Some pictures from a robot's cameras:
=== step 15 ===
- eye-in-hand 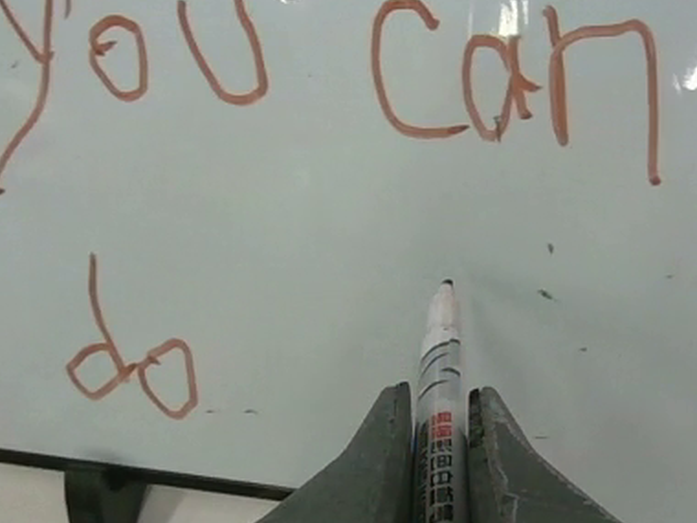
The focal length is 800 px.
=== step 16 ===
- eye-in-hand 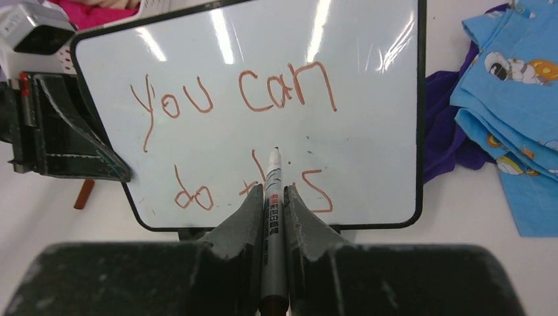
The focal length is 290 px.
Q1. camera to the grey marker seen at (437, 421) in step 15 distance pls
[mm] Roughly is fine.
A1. 126 millimetres

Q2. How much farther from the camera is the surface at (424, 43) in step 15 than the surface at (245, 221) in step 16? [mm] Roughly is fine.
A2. 121 millimetres

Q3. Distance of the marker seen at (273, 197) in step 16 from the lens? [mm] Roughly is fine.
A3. 132 millimetres

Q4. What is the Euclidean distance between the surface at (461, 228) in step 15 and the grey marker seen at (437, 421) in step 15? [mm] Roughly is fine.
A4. 112 millimetres

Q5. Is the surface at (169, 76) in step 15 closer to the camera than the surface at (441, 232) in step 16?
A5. yes

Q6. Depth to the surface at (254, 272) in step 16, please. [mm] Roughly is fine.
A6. 74 millimetres

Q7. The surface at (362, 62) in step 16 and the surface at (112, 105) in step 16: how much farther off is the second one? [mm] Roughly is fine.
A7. 53 millimetres

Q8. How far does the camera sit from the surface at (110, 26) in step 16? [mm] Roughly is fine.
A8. 238 millimetres

